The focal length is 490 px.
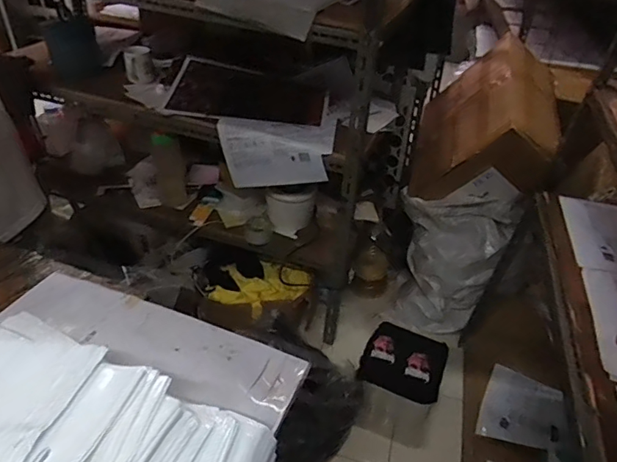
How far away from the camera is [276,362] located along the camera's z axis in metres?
0.716

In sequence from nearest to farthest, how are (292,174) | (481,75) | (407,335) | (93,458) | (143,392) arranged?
1. (93,458)
2. (143,392)
3. (292,174)
4. (407,335)
5. (481,75)

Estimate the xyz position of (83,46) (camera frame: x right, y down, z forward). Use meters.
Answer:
(-0.723, -0.599, 1.621)

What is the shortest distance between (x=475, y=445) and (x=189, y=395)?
120.6 centimetres

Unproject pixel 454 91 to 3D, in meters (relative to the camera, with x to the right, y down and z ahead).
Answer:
(0.609, -0.581, 1.981)

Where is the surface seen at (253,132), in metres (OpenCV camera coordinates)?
(-0.154, -0.280, 1.391)

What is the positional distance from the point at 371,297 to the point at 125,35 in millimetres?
1408

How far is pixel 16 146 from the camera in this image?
3.608 feet

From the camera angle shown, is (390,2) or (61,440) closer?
(61,440)

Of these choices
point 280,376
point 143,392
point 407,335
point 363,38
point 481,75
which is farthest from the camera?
point 481,75

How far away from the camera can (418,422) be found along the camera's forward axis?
1.556 meters

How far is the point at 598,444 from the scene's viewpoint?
75.5cm

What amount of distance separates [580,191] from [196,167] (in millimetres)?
1361

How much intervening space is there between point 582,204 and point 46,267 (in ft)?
4.373

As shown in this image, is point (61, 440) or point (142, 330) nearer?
point (61, 440)

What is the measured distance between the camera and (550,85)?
1.700 m

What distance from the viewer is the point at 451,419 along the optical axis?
1576mm

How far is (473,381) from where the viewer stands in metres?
1.635

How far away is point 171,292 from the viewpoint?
102.1cm

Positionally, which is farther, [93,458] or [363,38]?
[363,38]

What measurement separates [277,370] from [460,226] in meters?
1.077

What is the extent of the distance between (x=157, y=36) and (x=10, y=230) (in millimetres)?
1177

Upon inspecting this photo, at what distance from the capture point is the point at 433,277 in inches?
68.45
